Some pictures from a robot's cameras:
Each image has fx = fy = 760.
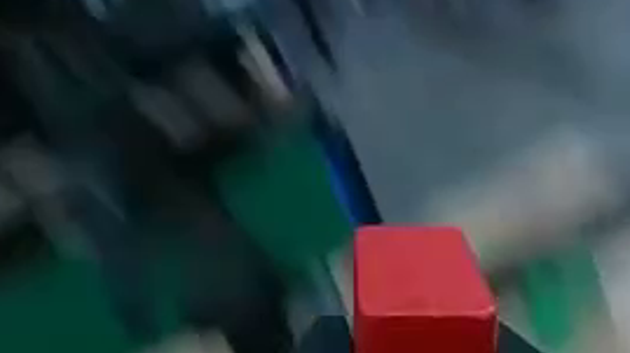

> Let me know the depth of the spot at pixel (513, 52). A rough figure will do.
About 3.7 m from the camera.
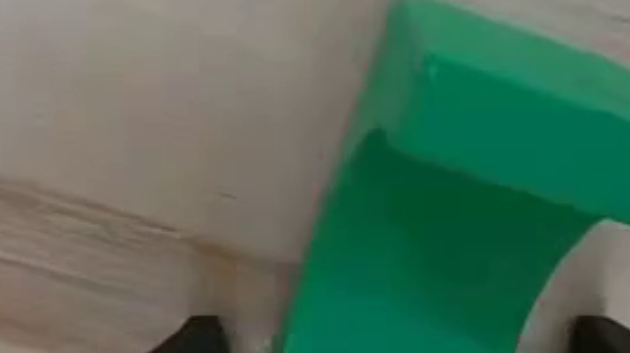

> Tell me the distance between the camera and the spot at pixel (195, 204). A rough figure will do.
The depth is 0.1 m.
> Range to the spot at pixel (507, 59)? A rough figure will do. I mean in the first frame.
The camera is 3.6 m from the spot at pixel (507, 59).
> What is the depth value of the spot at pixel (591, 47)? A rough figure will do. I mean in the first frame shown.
That's 3.5 m.
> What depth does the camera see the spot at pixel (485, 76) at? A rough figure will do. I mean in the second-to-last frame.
It's roughly 3.6 m from the lens.
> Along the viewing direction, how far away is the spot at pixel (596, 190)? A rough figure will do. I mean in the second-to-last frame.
Estimated at 0.8 m.
